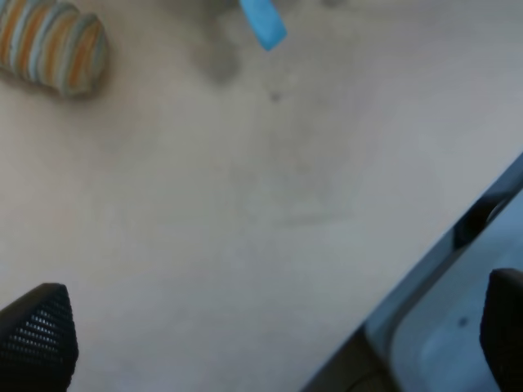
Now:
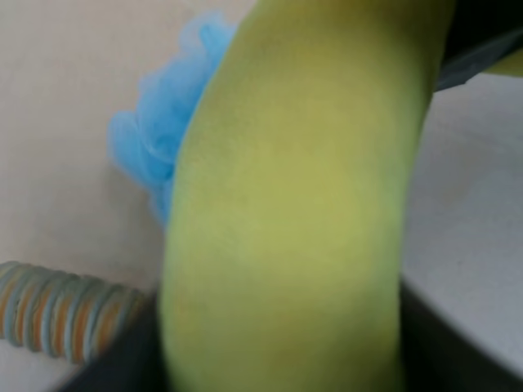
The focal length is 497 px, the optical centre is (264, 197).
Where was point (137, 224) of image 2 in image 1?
out of view
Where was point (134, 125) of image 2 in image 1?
out of view
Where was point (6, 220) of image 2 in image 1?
out of view
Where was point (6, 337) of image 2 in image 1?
out of view
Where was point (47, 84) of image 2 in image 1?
out of view
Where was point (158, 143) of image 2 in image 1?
out of view
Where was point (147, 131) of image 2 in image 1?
out of view
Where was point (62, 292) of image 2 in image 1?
out of view
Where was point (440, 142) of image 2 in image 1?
out of view
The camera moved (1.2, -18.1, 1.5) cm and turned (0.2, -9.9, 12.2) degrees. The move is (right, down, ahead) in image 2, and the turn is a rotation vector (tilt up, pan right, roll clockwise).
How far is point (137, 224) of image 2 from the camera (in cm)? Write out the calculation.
In image 1: out of view, so can't triangulate
Depth by eye ≈ 39.4 cm
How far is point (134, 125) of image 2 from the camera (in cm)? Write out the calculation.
In image 1: out of view, so can't triangulate
Depth by eye ≈ 30.1 cm
